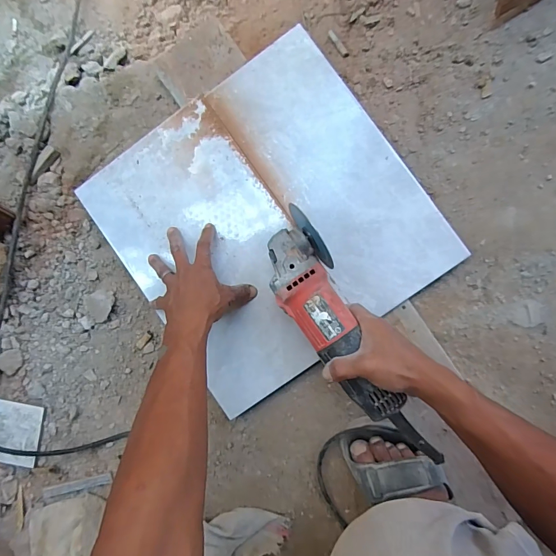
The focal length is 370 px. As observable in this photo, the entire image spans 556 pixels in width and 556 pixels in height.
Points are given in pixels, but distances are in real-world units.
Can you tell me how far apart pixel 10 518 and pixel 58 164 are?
536mm

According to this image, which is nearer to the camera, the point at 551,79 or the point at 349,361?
the point at 349,361

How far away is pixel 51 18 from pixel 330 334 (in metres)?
0.802

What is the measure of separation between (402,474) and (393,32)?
0.608 m

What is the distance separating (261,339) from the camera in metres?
0.510

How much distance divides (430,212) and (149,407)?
0.423m

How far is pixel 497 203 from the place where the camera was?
523 mm

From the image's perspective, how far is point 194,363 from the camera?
1.141 ft

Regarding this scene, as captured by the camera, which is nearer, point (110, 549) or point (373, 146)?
point (110, 549)

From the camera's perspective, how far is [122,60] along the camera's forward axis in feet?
2.144

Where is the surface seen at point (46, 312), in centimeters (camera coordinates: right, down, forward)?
(-34.7, 5.2, 54.5)

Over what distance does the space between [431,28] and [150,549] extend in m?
0.684

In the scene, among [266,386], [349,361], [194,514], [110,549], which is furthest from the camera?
[266,386]

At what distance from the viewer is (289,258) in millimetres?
435

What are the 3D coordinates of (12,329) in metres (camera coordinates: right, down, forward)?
(-0.395, 0.077, 0.541)

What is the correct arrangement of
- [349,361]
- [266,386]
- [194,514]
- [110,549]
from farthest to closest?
1. [266,386]
2. [349,361]
3. [194,514]
4. [110,549]

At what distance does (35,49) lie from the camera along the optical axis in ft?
2.331

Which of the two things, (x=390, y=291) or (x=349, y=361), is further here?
(x=390, y=291)

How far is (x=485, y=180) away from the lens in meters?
0.523

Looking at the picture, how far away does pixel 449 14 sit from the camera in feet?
1.779

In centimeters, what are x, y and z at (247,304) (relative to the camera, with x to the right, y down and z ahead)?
(-4.3, 3.8, 51.2)

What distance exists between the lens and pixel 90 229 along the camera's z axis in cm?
55.6

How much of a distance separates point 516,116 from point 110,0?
0.738 m
